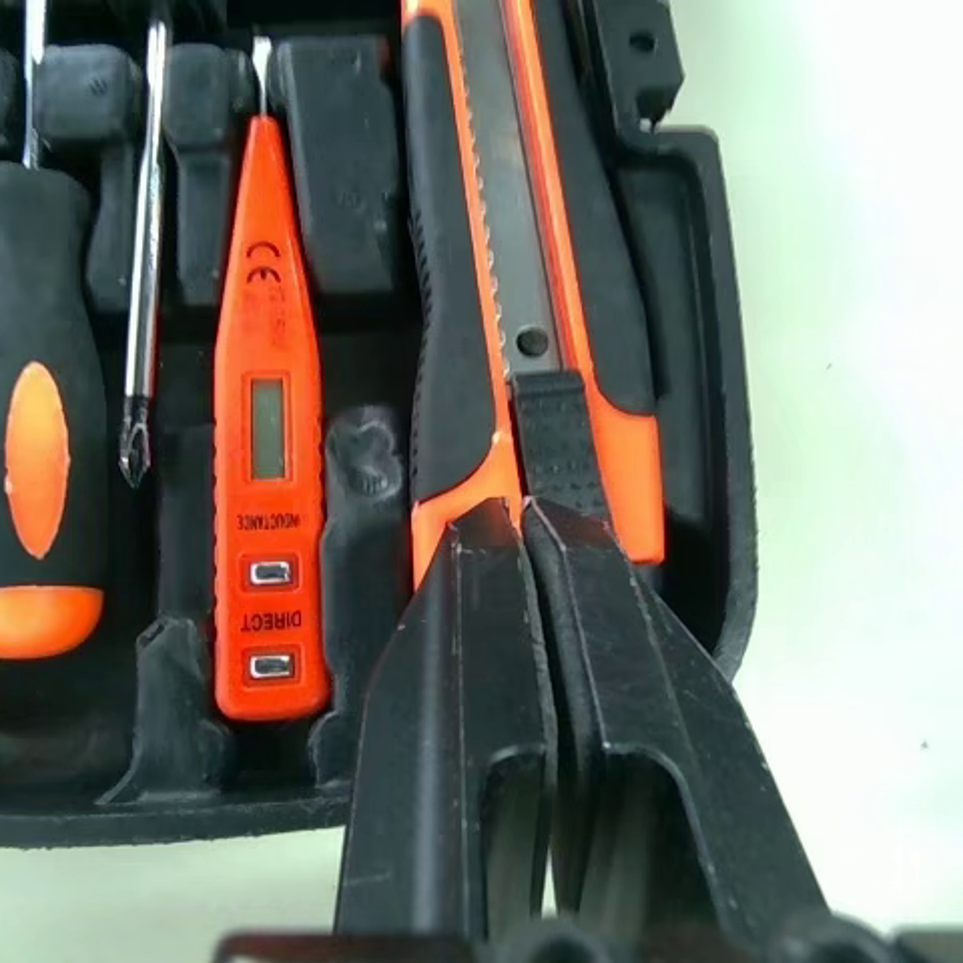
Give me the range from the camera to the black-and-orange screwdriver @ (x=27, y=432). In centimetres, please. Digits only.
12.2

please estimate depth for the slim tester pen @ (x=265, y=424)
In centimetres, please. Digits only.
12.8

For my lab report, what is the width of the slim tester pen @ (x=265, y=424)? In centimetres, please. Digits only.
1.7

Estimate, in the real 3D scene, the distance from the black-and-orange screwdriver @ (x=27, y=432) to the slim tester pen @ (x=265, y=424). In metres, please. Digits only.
0.036

